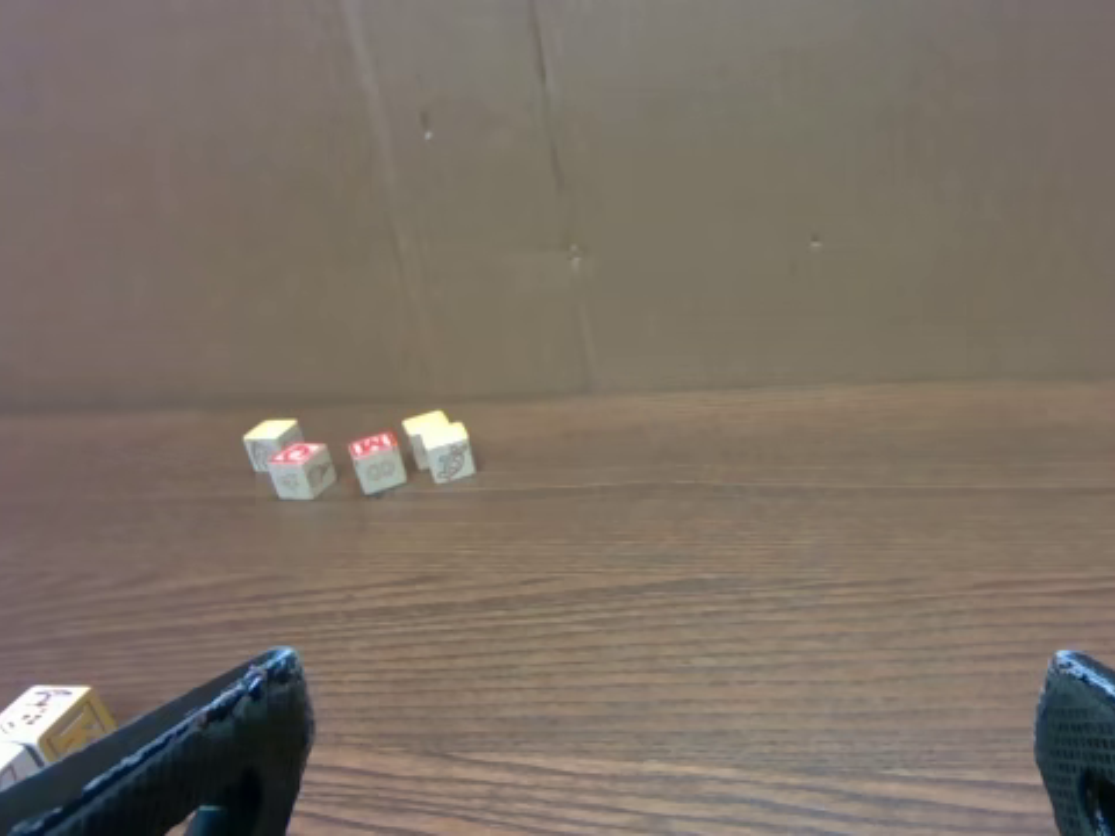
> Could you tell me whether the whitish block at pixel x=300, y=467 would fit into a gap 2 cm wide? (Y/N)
N
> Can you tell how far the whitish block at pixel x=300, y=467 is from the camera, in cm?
52.5 cm
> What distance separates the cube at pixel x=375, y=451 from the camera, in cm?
52.3 cm
